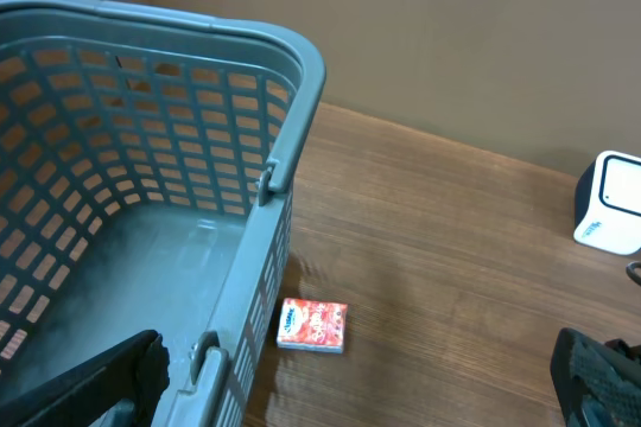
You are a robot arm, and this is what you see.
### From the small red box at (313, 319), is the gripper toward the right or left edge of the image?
right

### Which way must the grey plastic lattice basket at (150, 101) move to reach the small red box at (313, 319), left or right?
right

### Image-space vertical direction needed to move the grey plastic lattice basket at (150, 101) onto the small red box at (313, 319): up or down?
down

